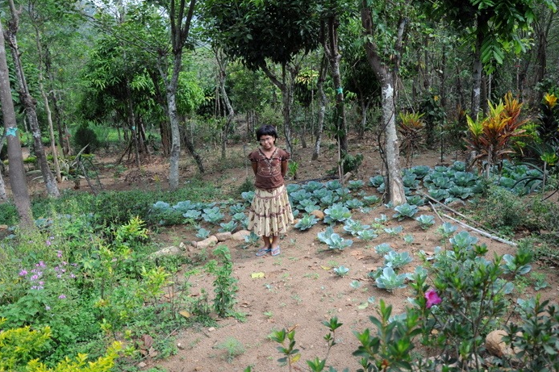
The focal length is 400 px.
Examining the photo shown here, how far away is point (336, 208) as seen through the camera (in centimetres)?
499

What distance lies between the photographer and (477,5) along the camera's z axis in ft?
15.1

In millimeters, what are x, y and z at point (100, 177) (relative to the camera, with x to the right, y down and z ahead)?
(-5438, -270, 12544)

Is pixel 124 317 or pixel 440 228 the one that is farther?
pixel 440 228

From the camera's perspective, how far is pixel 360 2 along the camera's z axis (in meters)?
4.71

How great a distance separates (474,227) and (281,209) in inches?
81.7

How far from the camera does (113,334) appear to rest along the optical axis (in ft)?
8.89

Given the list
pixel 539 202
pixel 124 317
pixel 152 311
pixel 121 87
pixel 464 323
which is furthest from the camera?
pixel 121 87

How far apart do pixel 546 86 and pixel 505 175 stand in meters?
5.62

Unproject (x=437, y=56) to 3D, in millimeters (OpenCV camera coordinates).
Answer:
(6178, -5040, 15586)

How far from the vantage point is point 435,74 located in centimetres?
1568

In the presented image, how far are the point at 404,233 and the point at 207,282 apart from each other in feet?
7.22

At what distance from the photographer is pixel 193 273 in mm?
3734

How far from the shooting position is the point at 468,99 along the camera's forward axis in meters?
15.7

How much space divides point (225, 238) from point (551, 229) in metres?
3.51

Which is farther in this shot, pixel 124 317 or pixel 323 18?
pixel 323 18

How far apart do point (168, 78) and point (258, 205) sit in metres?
8.48

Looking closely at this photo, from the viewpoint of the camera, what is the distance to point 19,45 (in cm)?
807

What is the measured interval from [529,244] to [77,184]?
32.1ft

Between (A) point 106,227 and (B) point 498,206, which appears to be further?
(A) point 106,227

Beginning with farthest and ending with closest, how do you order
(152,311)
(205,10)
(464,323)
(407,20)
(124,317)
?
(205,10)
(407,20)
(152,311)
(124,317)
(464,323)

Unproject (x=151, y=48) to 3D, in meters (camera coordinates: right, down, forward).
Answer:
(-2.64, -2.83, 8.47)

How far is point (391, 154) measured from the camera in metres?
5.09
